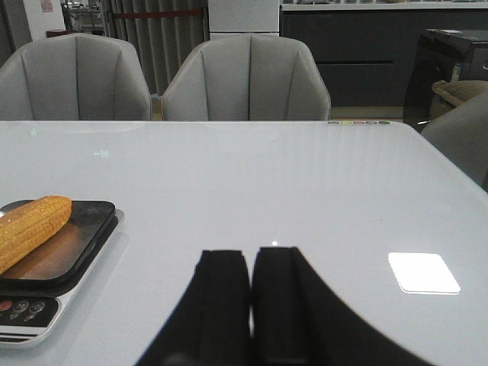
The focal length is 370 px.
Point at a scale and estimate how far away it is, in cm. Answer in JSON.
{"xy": [38, 287], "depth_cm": 33.6}
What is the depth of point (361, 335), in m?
0.072
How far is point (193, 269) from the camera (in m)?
0.398
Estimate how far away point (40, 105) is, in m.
1.138
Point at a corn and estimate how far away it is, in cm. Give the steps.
Location: (27, 225)
Edge pixels: (15, 209), (41, 244)
Size in the image = sqrt((41 - 15)**2 + (244 - 209)**2) = 44 px
Physical size ~ 4.3 cm
Depth = focal length * physical size / size in the image = 370 * 4.3 / 44 = 36.2 cm
